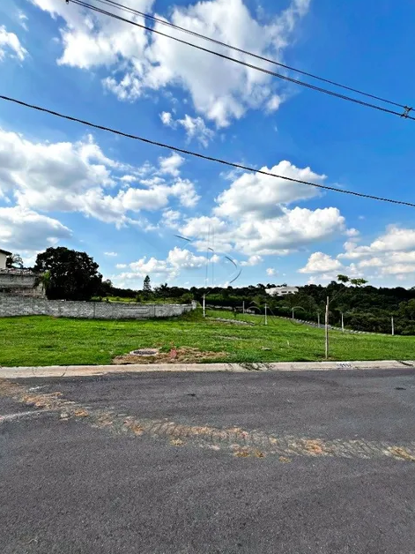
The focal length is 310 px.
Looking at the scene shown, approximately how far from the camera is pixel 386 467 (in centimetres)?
297

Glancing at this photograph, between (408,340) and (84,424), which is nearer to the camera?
(84,424)

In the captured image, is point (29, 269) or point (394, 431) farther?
point (29, 269)

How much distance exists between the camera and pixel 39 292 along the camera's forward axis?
2406 centimetres

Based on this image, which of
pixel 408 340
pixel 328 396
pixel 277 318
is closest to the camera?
pixel 328 396

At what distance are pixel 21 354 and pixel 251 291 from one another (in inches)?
1524

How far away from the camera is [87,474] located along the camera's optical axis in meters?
2.61

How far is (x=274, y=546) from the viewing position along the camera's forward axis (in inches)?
75.5

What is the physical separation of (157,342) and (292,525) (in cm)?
812

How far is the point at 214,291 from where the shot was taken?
42143 mm

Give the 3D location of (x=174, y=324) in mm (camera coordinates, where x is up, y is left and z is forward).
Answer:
(-3003, 2044, 19371)

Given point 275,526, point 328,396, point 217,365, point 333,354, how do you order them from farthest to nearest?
1. point 333,354
2. point 217,365
3. point 328,396
4. point 275,526

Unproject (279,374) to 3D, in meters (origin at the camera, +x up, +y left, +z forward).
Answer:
(-2.11, -1.56, 6.64)

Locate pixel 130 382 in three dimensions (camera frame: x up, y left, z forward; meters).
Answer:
(-1.89, 1.37, 5.49)

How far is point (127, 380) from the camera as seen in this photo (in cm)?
560

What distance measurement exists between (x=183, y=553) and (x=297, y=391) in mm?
3988

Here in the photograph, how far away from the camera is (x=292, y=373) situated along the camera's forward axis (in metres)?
6.81

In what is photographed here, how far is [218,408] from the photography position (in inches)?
172

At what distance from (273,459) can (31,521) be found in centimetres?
206

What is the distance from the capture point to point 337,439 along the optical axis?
11.6 ft

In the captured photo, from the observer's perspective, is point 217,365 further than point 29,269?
No

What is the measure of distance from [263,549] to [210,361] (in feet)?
18.4

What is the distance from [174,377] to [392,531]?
14.3 ft
